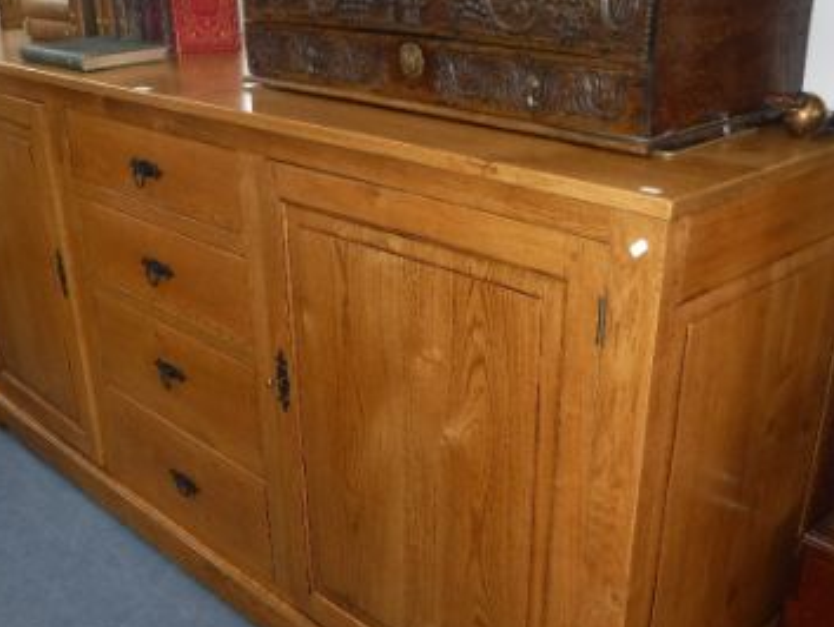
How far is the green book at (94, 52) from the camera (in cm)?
174.7
